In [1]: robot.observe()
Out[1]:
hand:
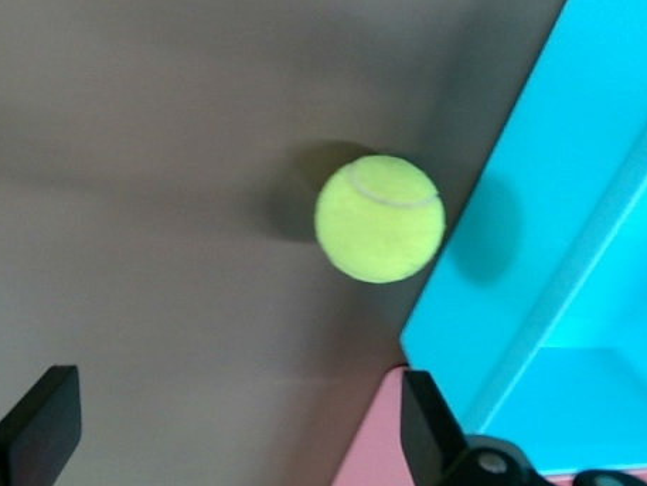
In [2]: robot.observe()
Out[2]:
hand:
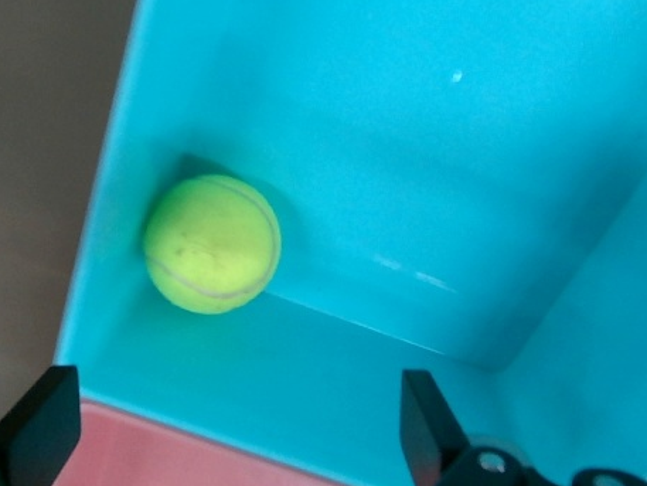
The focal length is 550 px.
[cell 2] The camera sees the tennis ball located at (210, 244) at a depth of 0.224 metres.
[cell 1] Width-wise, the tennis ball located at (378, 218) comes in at 0.069 metres.
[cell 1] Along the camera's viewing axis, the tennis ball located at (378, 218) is 0.277 metres out.
